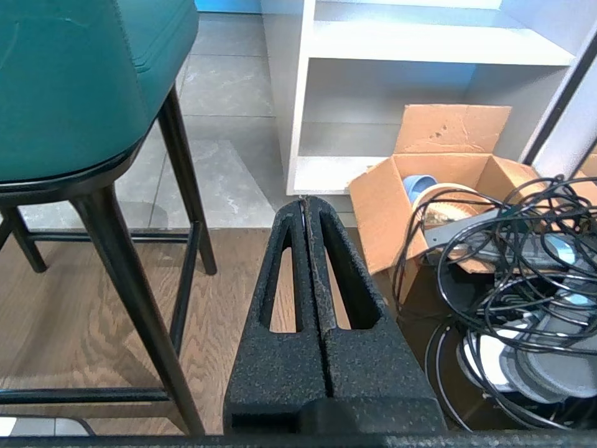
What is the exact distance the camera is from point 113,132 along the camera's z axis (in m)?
0.306

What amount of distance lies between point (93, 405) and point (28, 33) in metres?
0.699

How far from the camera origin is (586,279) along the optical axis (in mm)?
583

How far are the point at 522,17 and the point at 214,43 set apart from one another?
150.0cm

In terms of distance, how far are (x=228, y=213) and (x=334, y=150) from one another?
1.191 ft

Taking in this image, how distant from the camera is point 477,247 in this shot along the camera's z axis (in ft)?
2.223

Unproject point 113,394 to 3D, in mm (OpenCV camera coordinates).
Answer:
(-296, 273, 622)

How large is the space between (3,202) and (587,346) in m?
0.664

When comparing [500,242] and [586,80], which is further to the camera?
[586,80]

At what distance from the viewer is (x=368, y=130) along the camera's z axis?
1.292 m

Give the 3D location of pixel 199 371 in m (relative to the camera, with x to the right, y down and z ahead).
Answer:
(-0.198, 0.295, 0.789)

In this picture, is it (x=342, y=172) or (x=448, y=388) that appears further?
(x=342, y=172)

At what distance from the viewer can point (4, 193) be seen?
301 mm

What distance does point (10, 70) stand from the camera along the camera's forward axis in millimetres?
233

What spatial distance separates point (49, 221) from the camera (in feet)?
3.422

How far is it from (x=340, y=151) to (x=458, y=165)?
0.330 m

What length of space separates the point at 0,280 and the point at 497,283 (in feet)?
3.402

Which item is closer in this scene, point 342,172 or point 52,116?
point 52,116

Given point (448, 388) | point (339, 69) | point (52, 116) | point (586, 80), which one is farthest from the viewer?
point (339, 69)

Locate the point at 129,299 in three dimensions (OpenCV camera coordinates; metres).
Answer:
(-0.198, 0.089, 0.460)

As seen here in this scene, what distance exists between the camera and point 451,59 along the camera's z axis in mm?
849

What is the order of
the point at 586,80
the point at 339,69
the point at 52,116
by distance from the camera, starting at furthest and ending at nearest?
the point at 339,69 > the point at 586,80 > the point at 52,116

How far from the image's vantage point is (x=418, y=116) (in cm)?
92.7
